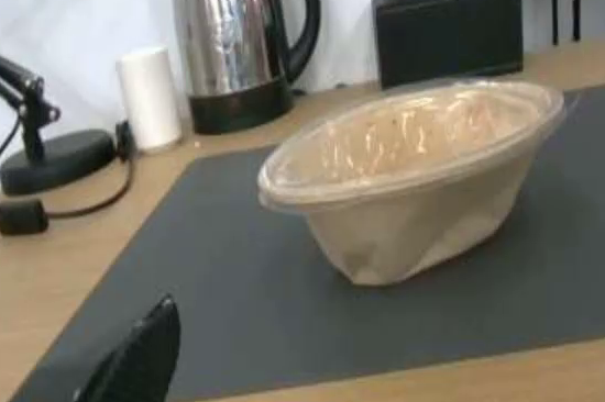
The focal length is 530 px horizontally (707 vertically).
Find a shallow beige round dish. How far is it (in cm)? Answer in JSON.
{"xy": [406, 179], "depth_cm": 27.8}
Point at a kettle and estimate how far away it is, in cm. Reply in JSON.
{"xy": [241, 64], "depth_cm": 71.1}
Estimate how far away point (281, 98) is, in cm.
76.0
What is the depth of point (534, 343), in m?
0.270
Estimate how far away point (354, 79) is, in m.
0.852
